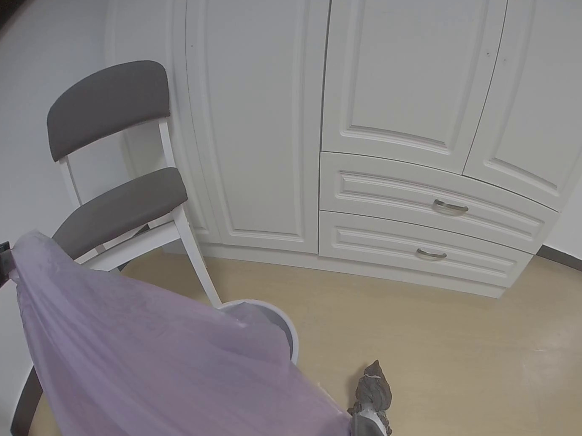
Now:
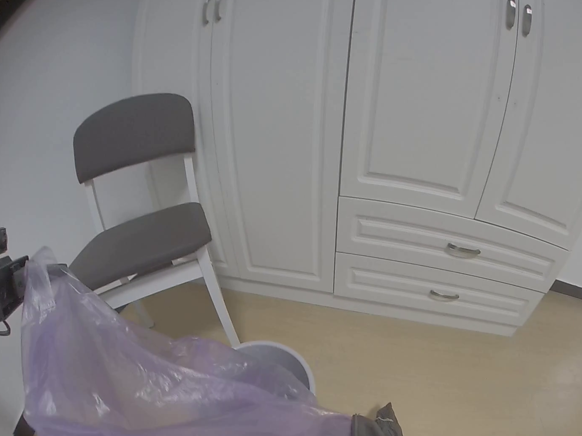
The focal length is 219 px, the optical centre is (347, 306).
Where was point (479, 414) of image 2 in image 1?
[467, 373]
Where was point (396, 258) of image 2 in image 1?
[381, 215]
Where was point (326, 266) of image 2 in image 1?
[310, 225]
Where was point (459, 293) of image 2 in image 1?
[447, 251]
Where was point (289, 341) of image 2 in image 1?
[275, 304]
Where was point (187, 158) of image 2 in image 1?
[162, 123]
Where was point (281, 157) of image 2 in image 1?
[260, 114]
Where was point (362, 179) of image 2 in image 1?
[345, 133]
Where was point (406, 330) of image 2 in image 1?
[393, 290]
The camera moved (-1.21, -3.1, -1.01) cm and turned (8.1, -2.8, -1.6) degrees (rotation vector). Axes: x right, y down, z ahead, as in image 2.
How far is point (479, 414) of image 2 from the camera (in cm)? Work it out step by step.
Same point in image 1: (467, 373)
Lens distortion: too large to triangulate
Depth ≈ 57.6 cm
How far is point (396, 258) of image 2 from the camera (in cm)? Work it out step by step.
Same point in image 1: (381, 215)
Lens distortion: small
Corrected for the turn = (381, 215) rotated by (-8.1, 2.8, 1.6) degrees = (392, 250)
Disparity in y = 250 − 258 = -8 px, too small to triangulate
Depth ≈ 68.5 cm
